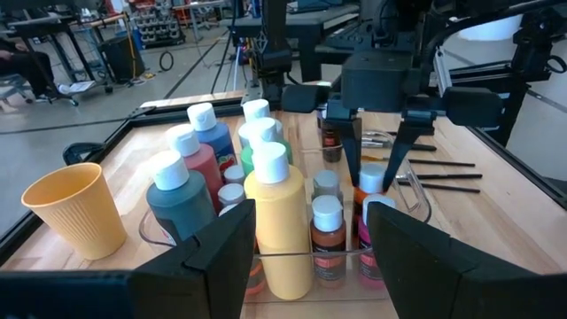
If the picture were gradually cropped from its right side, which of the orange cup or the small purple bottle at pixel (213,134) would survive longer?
the orange cup
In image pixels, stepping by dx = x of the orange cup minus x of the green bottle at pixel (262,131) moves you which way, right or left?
left
